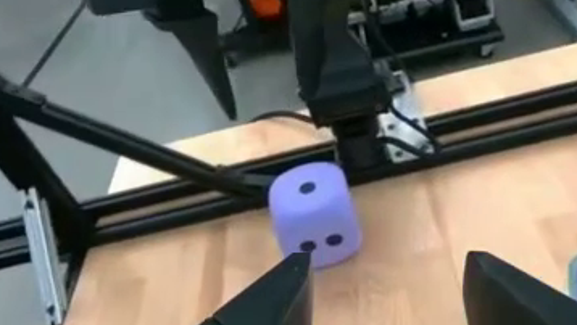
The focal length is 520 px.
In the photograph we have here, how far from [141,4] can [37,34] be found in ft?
13.007

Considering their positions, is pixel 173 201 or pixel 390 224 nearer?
pixel 390 224

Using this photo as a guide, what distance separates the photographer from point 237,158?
71.4 centimetres

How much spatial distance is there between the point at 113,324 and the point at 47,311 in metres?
0.083

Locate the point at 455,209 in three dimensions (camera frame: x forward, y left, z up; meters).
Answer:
(0.542, -0.178, -0.051)

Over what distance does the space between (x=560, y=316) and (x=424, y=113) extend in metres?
0.621

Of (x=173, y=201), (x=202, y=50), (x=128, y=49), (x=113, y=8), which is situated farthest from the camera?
(x=128, y=49)

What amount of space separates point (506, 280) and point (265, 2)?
2.616 m

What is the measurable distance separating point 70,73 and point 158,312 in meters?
2.911

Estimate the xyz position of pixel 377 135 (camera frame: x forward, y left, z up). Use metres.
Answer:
(0.596, -0.103, 0.030)

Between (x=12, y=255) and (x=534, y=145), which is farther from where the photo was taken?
(x=12, y=255)

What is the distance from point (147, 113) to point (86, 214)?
1.959 meters

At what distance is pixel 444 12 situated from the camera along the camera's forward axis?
7.110 ft

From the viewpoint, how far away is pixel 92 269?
636 mm

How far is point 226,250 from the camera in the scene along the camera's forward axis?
59.7 centimetres

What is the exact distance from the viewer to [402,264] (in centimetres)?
50.9

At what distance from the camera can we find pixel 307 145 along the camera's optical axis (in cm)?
69.1

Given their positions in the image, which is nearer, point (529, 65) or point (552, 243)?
point (552, 243)

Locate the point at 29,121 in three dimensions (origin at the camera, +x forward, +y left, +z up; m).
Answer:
(0.550, 0.257, 0.040)

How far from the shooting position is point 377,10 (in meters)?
2.131

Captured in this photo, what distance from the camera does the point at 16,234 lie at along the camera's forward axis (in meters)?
0.697

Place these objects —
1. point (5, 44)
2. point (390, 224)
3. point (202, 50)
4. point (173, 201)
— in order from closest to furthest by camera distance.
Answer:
1. point (202, 50)
2. point (390, 224)
3. point (173, 201)
4. point (5, 44)

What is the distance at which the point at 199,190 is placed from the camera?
66.2 centimetres
